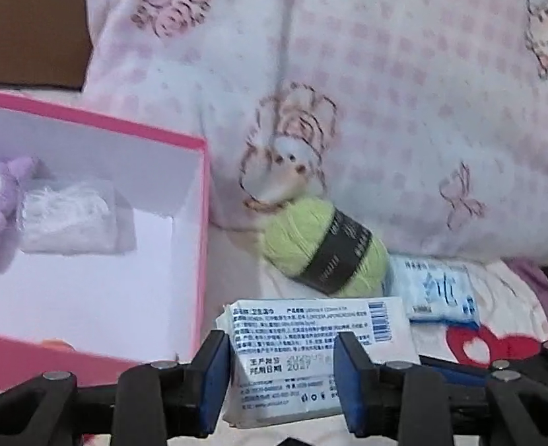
Tell me the distance from the camera to the small blue-white packet located at (440, 294).
The depth is 52.5 cm.
Can you measure the small blue-white packet located at (440, 294) to the pink open box located at (169, 139)?
roughly 33.4 cm
Taking depth into account, what's the distance between the surface at (520, 347) and the pink checked pillow located at (341, 39)?
Somewhere around 41.4 cm.
In this image, which is closer: the white printed tissue pack located at (308, 357) or the pink checked pillow located at (341, 39)?
The closer one is the white printed tissue pack.
